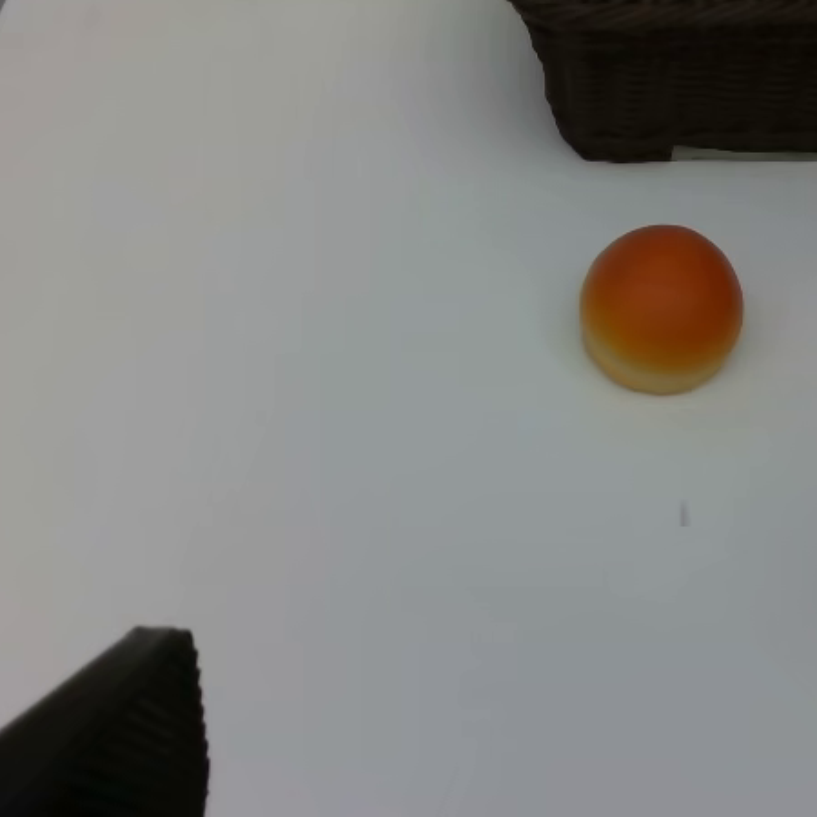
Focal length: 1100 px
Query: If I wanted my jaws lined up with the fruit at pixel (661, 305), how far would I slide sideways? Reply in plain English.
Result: The left/right displacement of the fruit at pixel (661, 305) relative to the tool tip is 0.050 meters to the right.
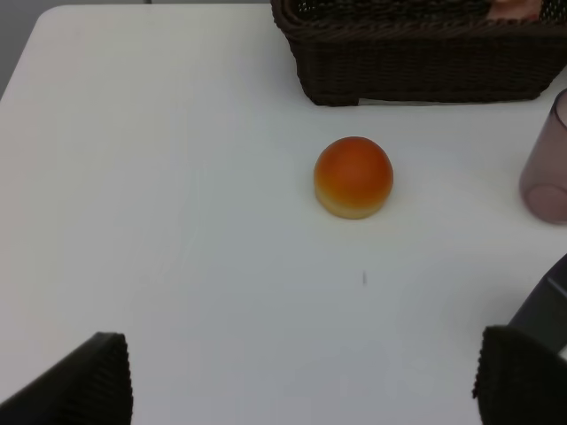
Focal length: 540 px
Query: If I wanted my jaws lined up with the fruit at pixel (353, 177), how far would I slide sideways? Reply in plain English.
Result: The left/right displacement of the fruit at pixel (353, 177) relative to the tool tip is 0.050 meters to the right.
